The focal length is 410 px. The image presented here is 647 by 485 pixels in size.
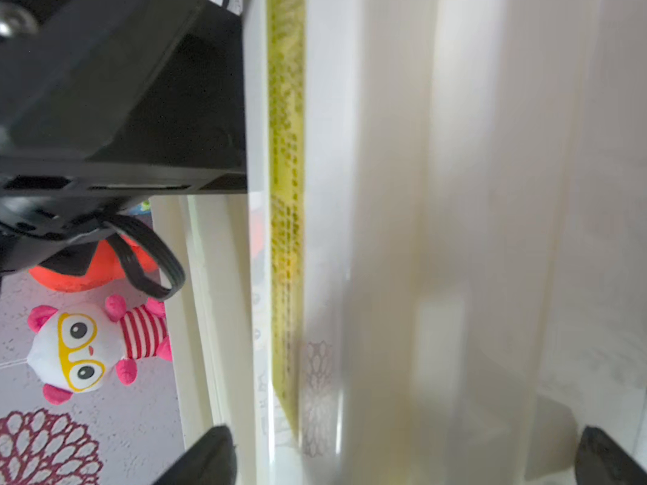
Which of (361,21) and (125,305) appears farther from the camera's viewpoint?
(125,305)

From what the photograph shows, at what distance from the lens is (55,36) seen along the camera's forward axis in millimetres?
86

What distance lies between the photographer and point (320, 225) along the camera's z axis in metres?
0.083

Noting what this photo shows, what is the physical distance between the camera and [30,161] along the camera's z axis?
0.335 ft

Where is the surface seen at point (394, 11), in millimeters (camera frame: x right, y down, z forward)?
(11, -32, 58)

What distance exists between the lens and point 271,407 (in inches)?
4.91

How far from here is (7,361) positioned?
2.376 ft

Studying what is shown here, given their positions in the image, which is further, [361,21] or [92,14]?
[92,14]

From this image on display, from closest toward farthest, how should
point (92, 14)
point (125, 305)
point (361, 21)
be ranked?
1. point (361, 21)
2. point (92, 14)
3. point (125, 305)

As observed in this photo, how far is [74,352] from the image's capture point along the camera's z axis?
70.7cm

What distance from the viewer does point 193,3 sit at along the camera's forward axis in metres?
0.087

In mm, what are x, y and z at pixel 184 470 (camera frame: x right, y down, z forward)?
(-25, 41, 88)

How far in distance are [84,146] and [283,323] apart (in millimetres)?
59

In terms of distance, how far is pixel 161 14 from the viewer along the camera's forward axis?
0.086 metres

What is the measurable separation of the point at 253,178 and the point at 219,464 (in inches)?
2.61

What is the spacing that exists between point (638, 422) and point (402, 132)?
0.379ft

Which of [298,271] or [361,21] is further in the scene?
[298,271]

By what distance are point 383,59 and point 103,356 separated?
30.15 inches

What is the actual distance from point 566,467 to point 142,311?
74.3 centimetres

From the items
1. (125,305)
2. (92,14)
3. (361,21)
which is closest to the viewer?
(361,21)

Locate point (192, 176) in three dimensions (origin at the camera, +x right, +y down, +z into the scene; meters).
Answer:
(-0.042, -0.021, 0.149)

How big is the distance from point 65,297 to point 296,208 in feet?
2.452

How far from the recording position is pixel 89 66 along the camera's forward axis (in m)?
0.088
